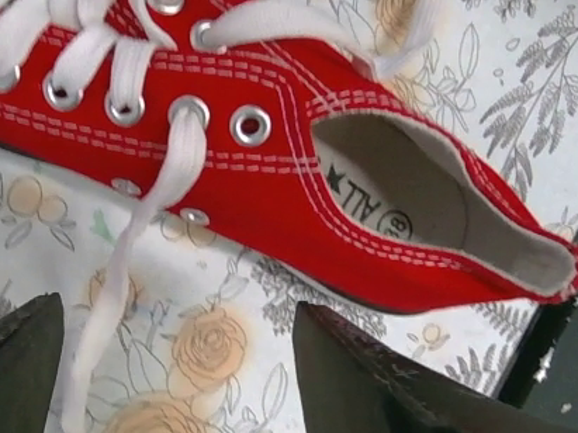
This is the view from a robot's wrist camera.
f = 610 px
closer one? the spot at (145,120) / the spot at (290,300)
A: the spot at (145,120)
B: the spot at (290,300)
A: the spot at (145,120)
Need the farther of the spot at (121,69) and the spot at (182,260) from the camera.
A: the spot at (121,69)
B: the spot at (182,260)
B: the spot at (182,260)
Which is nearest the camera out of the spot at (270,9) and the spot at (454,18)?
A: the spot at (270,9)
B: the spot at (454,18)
A: the spot at (270,9)
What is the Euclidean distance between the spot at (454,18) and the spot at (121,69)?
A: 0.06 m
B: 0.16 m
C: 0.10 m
B: 0.16 m
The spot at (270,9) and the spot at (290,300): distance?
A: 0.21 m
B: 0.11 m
B: 0.11 m
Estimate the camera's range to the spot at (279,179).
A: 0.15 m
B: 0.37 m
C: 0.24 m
A: 0.15 m
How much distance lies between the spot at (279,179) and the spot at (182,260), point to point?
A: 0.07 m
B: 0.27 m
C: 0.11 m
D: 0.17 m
A: 0.07 m
